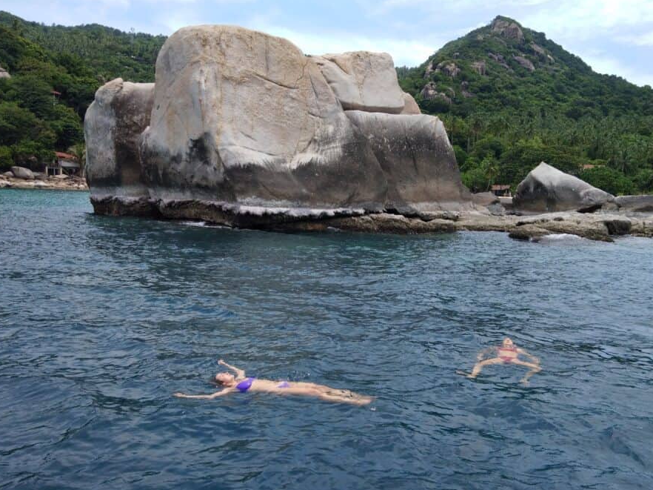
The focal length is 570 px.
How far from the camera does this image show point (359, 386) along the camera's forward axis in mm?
7745

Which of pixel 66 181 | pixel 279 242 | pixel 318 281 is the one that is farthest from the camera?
pixel 66 181

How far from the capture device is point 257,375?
8.03 metres

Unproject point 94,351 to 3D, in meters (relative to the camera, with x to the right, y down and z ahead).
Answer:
(-3.61, 1.65, 8.85)

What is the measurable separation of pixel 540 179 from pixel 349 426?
124 ft

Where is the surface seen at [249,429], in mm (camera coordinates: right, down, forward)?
(-878, 2093, 6420)

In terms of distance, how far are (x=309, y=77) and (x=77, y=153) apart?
56704mm

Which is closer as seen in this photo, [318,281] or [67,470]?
[67,470]

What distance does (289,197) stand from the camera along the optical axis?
26.5 metres

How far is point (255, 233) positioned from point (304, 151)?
16.9ft

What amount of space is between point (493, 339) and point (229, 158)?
56.6 ft

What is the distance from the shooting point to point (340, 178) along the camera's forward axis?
28201 millimetres

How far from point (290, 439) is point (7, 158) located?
241ft

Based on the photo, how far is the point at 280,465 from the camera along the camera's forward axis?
5.65 meters

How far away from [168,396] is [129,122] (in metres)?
27.1

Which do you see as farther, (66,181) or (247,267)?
(66,181)

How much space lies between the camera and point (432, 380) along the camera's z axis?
8.08 meters

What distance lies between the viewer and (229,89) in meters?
26.3

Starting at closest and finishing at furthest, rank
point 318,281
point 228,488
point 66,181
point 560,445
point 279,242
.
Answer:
1. point 228,488
2. point 560,445
3. point 318,281
4. point 279,242
5. point 66,181

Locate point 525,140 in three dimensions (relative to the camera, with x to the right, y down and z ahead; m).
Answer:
(27.92, -14.65, 79.77)

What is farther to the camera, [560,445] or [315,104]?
[315,104]

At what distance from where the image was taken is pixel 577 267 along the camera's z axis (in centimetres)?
1971

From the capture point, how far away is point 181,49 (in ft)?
89.4
